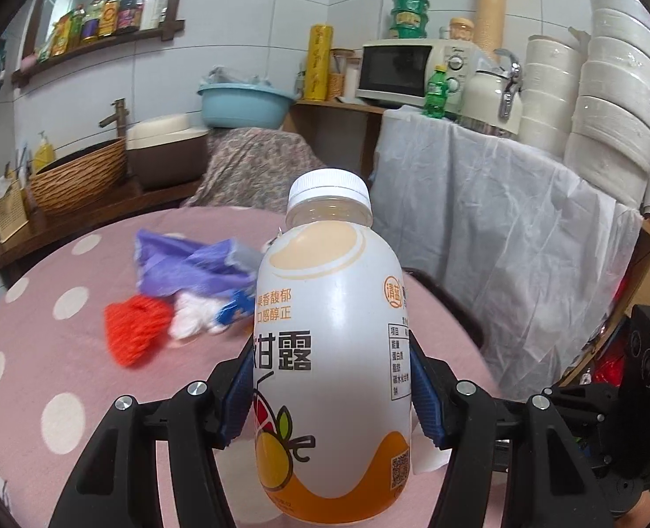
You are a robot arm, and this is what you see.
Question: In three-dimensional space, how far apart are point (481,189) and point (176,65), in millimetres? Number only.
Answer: 1152

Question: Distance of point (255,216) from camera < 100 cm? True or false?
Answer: True

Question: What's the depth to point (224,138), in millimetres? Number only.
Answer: 728

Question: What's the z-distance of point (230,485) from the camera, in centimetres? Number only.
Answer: 13.8

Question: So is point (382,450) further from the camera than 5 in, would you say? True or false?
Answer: False

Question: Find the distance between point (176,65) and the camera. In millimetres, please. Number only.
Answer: 732

